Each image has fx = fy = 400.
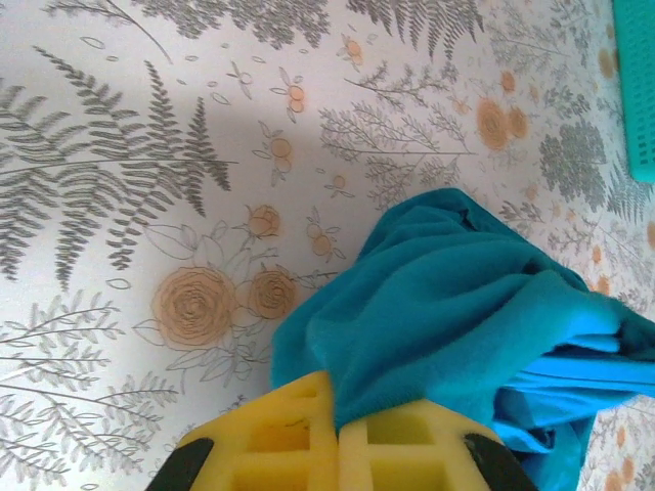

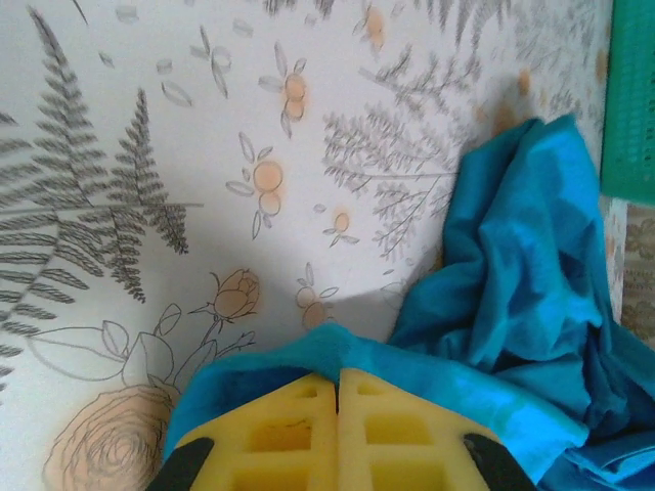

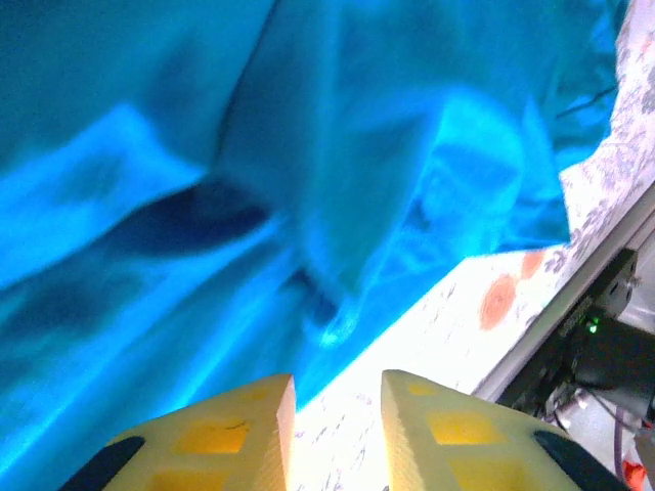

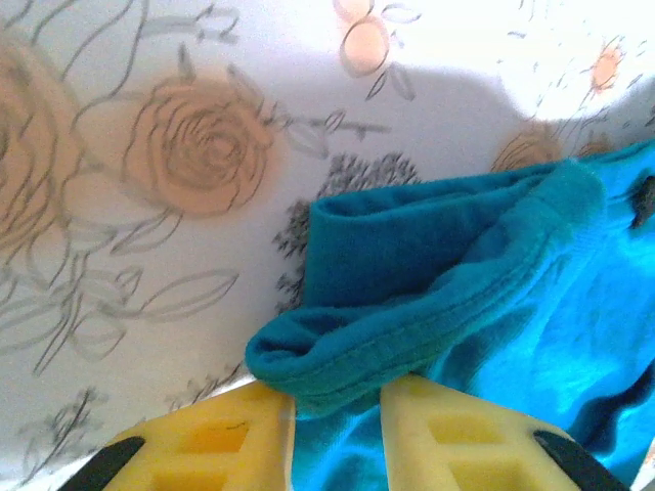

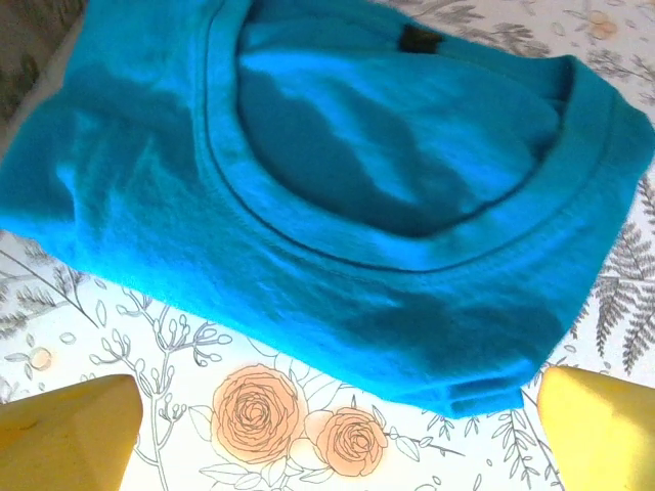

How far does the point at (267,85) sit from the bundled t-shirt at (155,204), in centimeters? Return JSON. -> {"value_cm": 6.3}
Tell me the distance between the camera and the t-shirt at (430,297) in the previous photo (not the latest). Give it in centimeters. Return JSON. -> {"value_cm": 8.4}
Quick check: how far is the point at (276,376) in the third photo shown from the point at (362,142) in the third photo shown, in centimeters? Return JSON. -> {"value_cm": 5.7}
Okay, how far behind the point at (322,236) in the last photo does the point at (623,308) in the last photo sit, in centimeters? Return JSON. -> {"value_cm": 3.6}
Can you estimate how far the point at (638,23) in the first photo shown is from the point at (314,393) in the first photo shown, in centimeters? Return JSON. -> {"value_cm": 64.5}
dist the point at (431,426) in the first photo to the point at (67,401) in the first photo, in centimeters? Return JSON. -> {"value_cm": 16.2}
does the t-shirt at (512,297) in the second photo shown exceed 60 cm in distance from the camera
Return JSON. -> {"value": false}
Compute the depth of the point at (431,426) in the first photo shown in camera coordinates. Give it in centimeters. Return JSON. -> {"value_cm": 6.6}
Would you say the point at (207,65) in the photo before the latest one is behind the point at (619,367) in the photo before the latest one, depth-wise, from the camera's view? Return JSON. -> {"value": false}
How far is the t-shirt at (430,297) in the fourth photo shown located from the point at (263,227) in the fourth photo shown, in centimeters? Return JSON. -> {"value_cm": 3.9}
